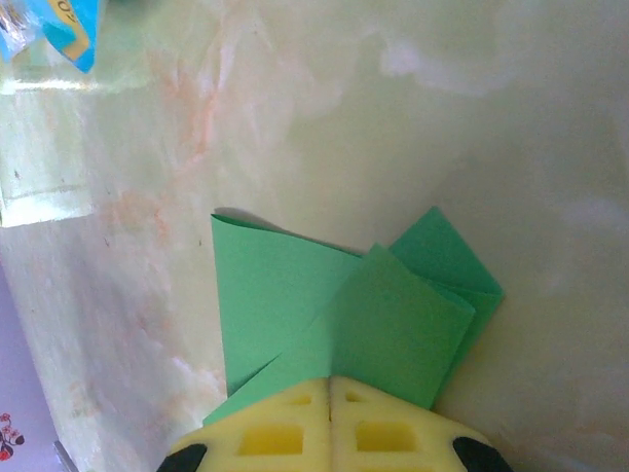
Need the closer of the surface at (x=421, y=318) and the surface at (x=168, y=407) to the camera.
1: the surface at (x=421, y=318)
2: the surface at (x=168, y=407)
Answer:
1
Need the closer of the surface at (x=360, y=438) and the surface at (x=67, y=465) to the camera.
1: the surface at (x=67, y=465)
2: the surface at (x=360, y=438)
Answer:
2
Need the closer of the surface at (x=530, y=118) and the surface at (x=244, y=134) to the camera.
1: the surface at (x=530, y=118)
2: the surface at (x=244, y=134)
Answer:
1
The surface at (x=390, y=82) is how far from the camera?
1: 3.6cm
2: 6.5cm
Answer:
2
Say how far the surface at (x=67, y=465) is from the surface at (x=360, y=438).
1: 137.8cm
2: 35.2cm
3: 69.6cm
4: 272.8cm
Answer:
3
Next, the distance between the surface at (x=421, y=318) and the surface at (x=244, y=134).
1: 19.3cm
2: 5.8cm
3: 35.1cm
4: 10.6cm
Answer:
2
